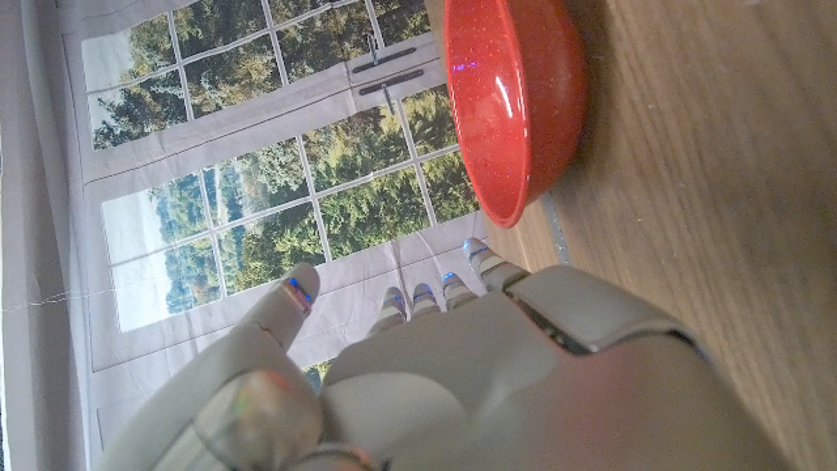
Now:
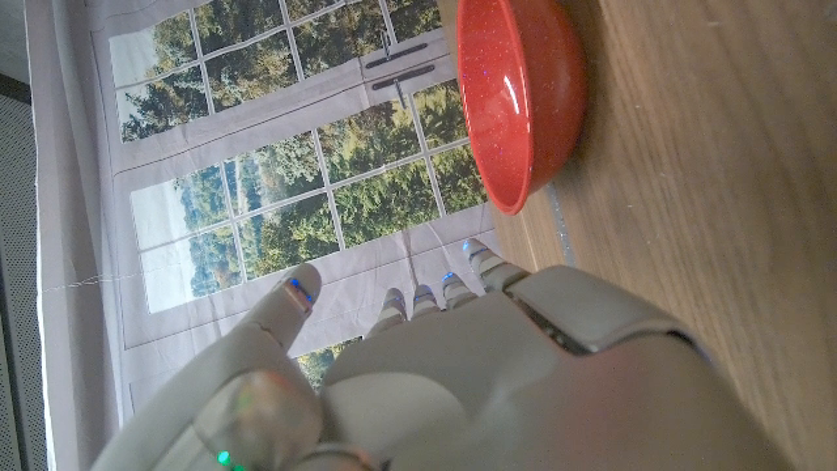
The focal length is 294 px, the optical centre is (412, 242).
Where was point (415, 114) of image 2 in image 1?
[404, 120]
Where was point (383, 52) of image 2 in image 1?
[371, 57]
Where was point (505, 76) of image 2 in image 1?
[497, 77]
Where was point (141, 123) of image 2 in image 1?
[115, 130]
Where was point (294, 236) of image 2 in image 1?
[278, 247]
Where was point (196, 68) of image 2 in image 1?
[175, 73]
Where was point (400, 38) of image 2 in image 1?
[388, 42]
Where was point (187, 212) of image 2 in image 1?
[163, 223]
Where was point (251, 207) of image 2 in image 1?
[232, 217]
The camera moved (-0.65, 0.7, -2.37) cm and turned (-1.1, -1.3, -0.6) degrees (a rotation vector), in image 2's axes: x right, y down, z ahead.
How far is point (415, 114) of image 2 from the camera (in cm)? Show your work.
Same point in image 1: (404, 120)
Lens distortion: small, but non-square pixels can throw off triangulation
Depth ≈ 55.7 cm
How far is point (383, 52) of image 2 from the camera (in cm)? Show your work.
Same point in image 1: (371, 57)
Lens distortion: small, but non-square pixels can throw off triangulation
Depth ≈ 57.2 cm
